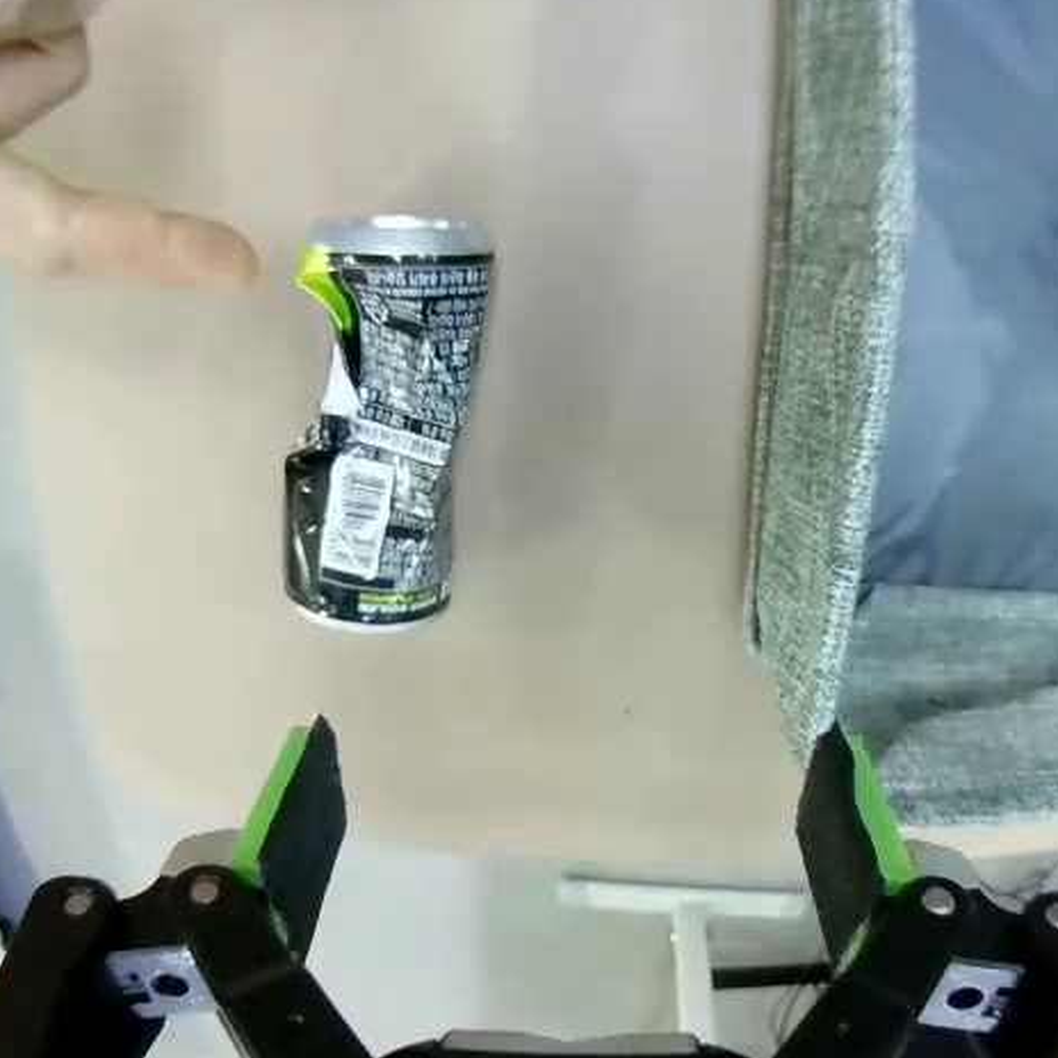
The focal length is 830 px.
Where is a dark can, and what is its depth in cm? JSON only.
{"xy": [381, 416], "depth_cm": 21.3}
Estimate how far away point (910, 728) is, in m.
0.221
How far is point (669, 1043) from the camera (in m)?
0.077
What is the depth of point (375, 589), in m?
0.225
